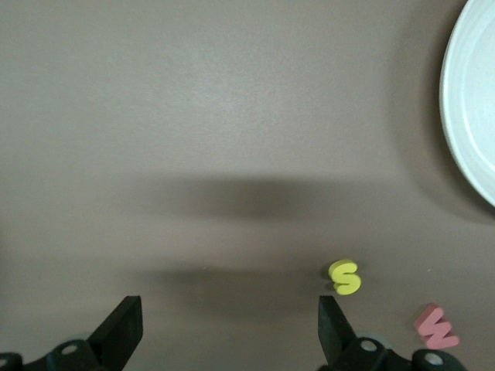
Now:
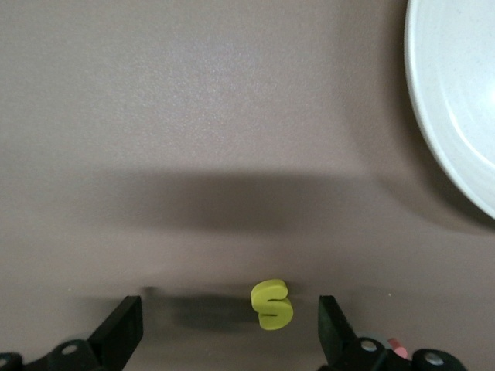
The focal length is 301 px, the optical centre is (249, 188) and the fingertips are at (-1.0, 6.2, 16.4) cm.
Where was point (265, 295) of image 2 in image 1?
[342, 269]
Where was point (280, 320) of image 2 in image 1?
[351, 287]
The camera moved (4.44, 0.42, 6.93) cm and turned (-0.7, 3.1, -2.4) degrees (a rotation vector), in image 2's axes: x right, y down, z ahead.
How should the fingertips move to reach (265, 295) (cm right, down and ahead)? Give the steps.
Same point in image 1: (342, 269)
Lens distortion: small
Without the rotation = (342, 269) rotated by (0.7, -3.1, 2.4) degrees = (321, 267)
Disparity in x = 321 − 265 = 56 px
Pixels from centre = 321 − 249 = 72 px
Depth = (focal length × move right − pixels from centre × move ahead) ÷ disparity = (301 × 4.44 − 72 × 6.93) ÷ 56 = (1336.44 − 498.96) ÷ 56 = 837.48 ÷ 56 = 15.0 cm
Right of the camera = (x − centre x) × depth ÷ focal length = (265 − 249) × 15.0 ÷ 301 = 0.8 cm
Down from the camera = (y − centre y) × depth ÷ focal length = (295 − 188) × 15.0 ÷ 301 = 5.3 cm
From the fingertips = (right, down, depth) − fingertips = (0.8, 5.3, 15.0) − (-1.0, 6.2, 16.4) = (1.8, -0.9, -1.4) cm
Between the fingers? yes
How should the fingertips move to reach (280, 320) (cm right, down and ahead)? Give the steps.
Same point in image 1: (351, 287)
Lens distortion: small
Without the rotation = (351, 287) rotated by (0.7, -3.1, 2.4) degrees = (329, 285)
Disparity in x = 329 − 280 = 49 px
Pixels from centre = 329 − 249 = 80 px
Depth = (focal length × move right − pixels from centre × move ahead) ÷ disparity = (301 × 4.44 − 80 × 6.93) ÷ 49 = (1336.44 − 554.4) ÷ 49 = 782.04 ÷ 49 = 16.0 cm
Right of the camera = (x − centre x) × depth ÷ focal length = (280 − 249) × 16.0 ÷ 301 = 1.6 cm
Down from the camera = (y − centre y) × depth ÷ focal length = (320 − 188) × 16.0 ÷ 301 = 7.0 cm
From the fingertips = (right, down, depth) − fingertips = (1.6, 7.0, 16.0) − (-1.0, 6.2, 16.4) = (2.6, 0.8, -0.4) cm
Between the fingers? maybe
